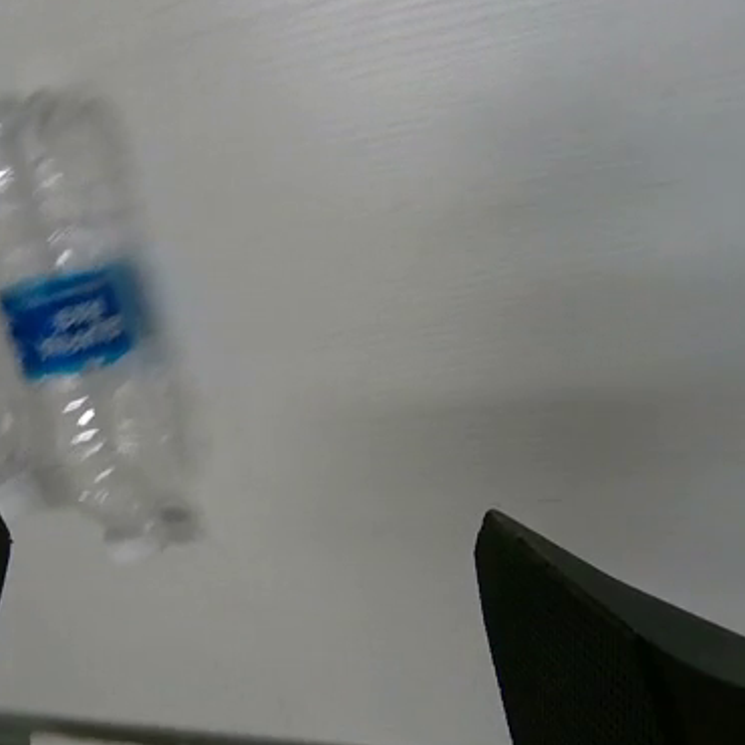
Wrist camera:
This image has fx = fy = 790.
**Question:** if the fingers only open to 10 cm, is the blue label near (73,323) narrow enough for them? Return a boolean.
**Answer:** true

**Question:** Identify the direction, left or right, in which the blue label near (73,323) must move to be horizontally centred in the picture.
**Answer:** right

